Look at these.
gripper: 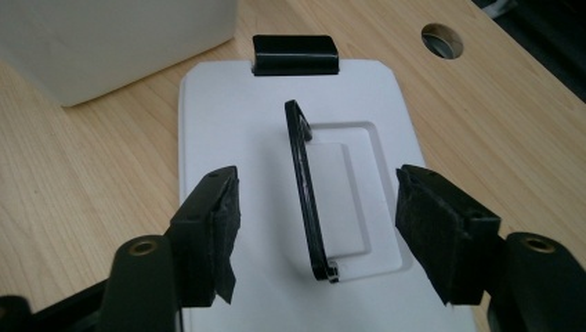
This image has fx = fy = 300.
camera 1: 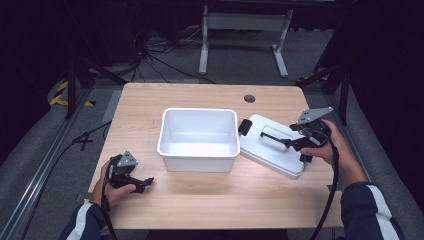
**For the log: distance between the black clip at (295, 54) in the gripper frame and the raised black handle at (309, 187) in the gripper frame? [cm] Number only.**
11.9

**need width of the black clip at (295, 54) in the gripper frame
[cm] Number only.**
3.2

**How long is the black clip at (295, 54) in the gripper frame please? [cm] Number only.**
6.5

